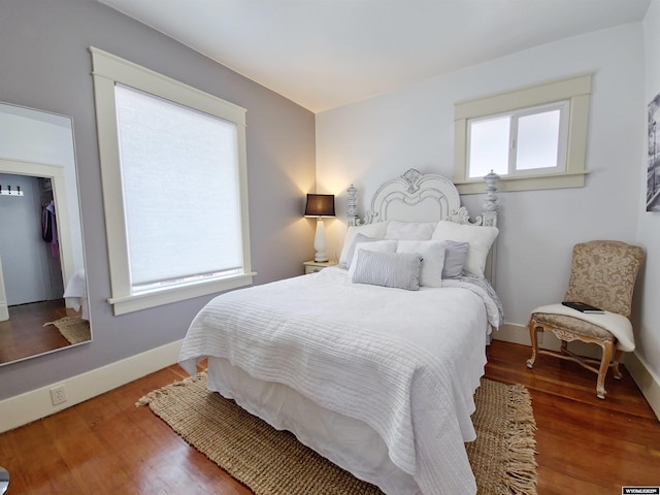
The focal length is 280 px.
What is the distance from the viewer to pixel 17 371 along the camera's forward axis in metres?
1.61

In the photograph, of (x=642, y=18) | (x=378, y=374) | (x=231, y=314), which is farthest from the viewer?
(x=642, y=18)

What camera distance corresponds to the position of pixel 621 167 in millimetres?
2152

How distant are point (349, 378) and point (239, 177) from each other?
2.28 metres

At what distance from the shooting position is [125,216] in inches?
80.0

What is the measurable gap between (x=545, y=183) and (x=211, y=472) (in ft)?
10.2

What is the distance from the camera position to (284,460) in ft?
4.48

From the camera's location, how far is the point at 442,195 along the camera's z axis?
110 inches

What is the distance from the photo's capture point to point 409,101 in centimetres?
305

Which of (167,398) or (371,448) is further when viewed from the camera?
(167,398)

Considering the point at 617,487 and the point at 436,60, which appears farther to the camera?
the point at 436,60

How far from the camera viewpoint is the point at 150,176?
2.17m

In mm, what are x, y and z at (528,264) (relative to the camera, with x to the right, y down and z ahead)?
(1812, 155, 2537)

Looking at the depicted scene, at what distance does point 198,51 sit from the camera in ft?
7.93

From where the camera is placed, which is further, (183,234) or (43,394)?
(183,234)

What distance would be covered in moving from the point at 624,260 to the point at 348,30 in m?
2.67

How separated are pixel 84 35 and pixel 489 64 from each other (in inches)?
126

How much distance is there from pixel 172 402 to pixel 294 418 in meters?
0.94

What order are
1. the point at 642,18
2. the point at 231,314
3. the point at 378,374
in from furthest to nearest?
the point at 642,18
the point at 231,314
the point at 378,374

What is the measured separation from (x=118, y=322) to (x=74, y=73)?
1672 millimetres

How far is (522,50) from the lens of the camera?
243 centimetres

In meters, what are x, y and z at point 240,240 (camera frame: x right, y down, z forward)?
(-0.92, -0.07, 2.86)

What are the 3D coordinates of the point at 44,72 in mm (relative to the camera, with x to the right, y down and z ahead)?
(-1702, -1043, 1659)
